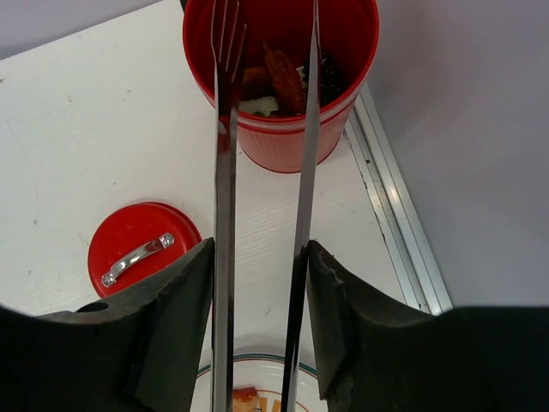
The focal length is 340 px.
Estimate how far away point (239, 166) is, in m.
0.33
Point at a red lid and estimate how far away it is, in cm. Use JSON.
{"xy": [138, 225], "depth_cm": 31.0}
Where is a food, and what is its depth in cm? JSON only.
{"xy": [244, 398], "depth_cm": 30.1}
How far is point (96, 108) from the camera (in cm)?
34.5
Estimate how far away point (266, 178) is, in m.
0.33
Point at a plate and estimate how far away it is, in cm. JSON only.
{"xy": [260, 371], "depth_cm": 29.9}
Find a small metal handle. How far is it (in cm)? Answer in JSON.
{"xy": [160, 244], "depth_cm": 30.4}
